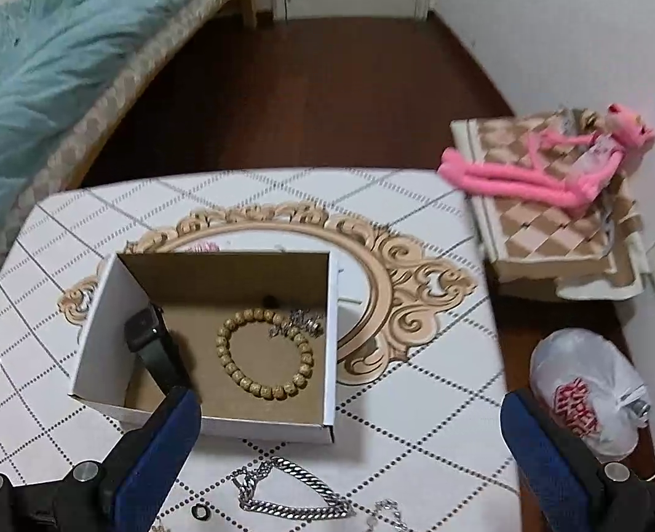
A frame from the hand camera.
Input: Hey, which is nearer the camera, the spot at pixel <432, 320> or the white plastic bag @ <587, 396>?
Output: spot at pixel <432, 320>
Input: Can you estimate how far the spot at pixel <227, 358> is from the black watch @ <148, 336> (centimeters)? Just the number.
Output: 6.6
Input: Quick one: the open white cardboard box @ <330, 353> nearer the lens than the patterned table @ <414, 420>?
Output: yes
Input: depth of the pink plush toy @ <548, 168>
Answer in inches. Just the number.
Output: 29.4
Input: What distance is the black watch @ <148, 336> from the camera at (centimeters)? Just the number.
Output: 25.2
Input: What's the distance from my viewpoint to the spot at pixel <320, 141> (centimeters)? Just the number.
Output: 118.1
